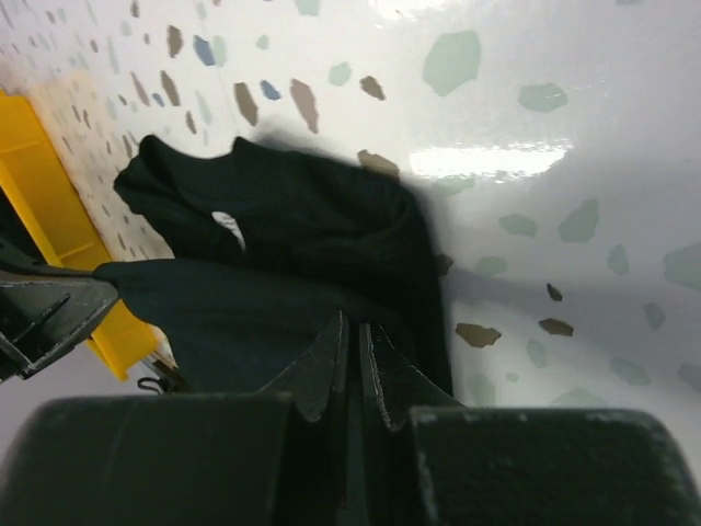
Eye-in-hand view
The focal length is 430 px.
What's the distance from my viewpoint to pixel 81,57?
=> 11.7 in from the camera.
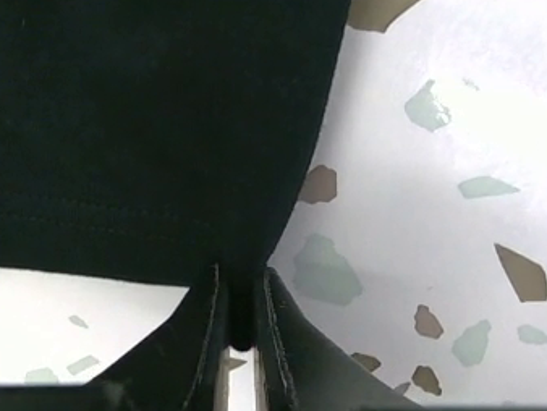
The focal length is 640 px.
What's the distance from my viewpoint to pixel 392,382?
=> 6.4 in from the camera.
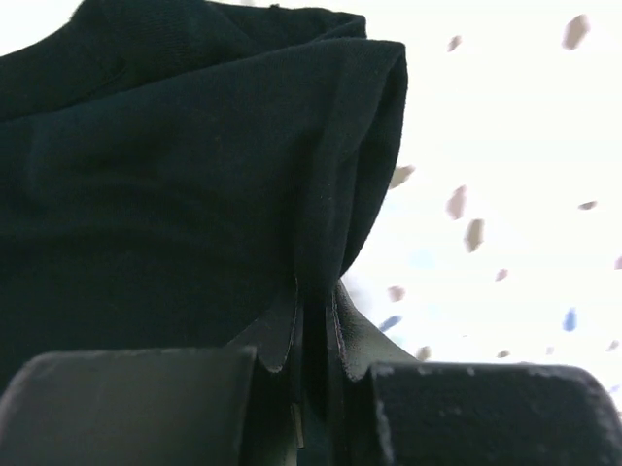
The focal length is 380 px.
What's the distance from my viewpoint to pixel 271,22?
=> 6.0 in from the camera.
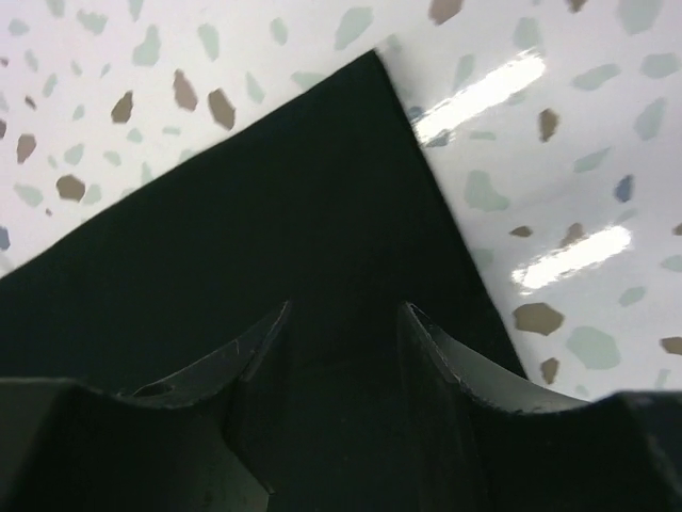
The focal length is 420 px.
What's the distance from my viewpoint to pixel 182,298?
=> 9.5 in from the camera.
